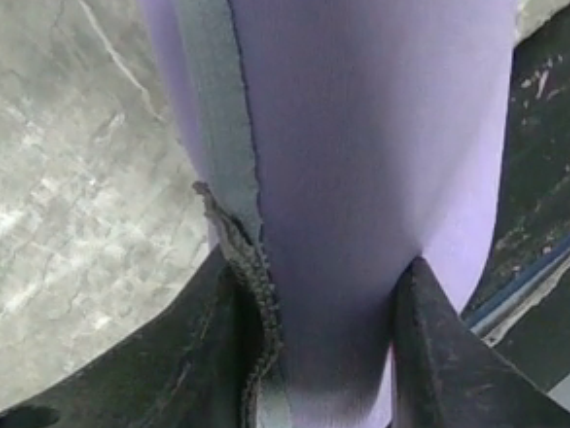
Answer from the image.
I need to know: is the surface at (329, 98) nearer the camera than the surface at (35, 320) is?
Yes
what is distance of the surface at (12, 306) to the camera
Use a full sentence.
Looking through the camera, the surface at (12, 306) is about 19.6 cm away.
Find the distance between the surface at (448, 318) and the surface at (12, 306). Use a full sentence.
Measured point to point, the surface at (448, 318) and the surface at (12, 306) are 11.8 cm apart.
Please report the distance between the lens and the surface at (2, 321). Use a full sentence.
The surface at (2, 321) lies at roughly 19.8 cm from the camera.
